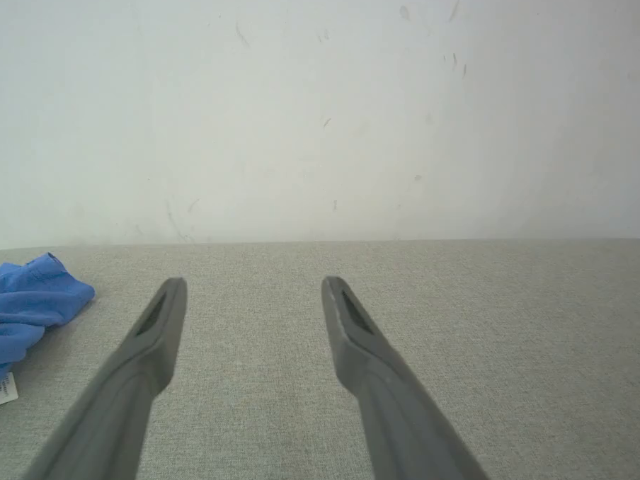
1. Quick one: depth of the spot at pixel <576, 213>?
~662 mm
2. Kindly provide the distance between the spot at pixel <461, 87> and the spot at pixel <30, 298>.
~560 mm
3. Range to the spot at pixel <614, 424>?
~254 mm
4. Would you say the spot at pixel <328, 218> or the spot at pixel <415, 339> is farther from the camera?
the spot at pixel <328, 218>
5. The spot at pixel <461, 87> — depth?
~508 mm
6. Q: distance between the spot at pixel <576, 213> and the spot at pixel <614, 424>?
~506 mm
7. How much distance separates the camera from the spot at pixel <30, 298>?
~246 mm
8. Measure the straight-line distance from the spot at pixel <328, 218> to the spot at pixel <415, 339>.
~314 mm
